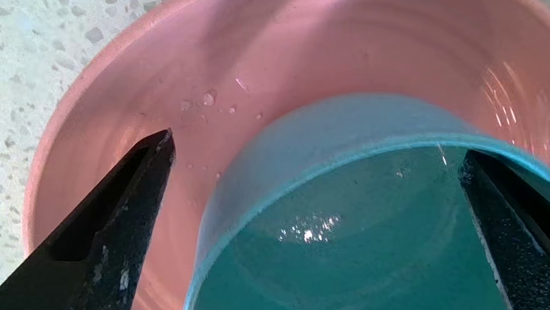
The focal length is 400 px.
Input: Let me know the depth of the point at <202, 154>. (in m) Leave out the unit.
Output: 0.154
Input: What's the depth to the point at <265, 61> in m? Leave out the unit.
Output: 0.145
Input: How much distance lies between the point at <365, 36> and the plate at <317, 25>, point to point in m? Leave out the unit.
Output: 0.018
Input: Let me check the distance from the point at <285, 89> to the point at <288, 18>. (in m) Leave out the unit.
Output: 0.025
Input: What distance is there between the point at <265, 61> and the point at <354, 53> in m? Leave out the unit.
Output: 0.033
